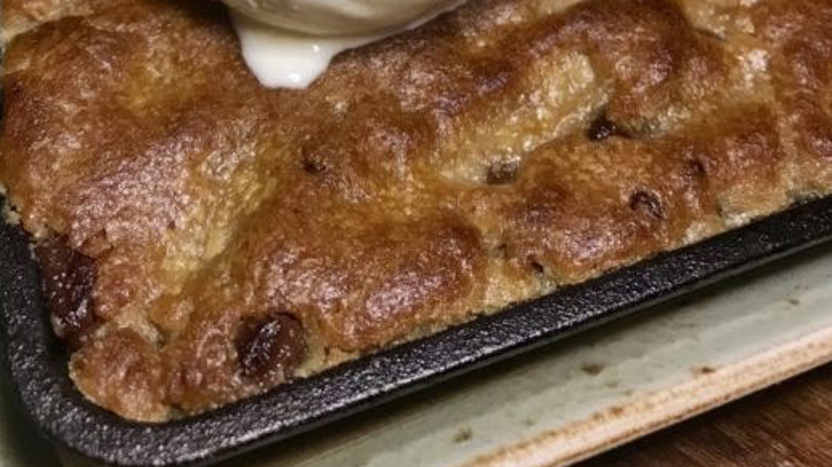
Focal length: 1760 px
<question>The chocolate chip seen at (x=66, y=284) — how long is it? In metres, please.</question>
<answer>Approximately 0.013 metres.</answer>
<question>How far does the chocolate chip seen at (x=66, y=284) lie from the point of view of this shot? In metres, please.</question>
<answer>Approximately 0.221 metres.</answer>
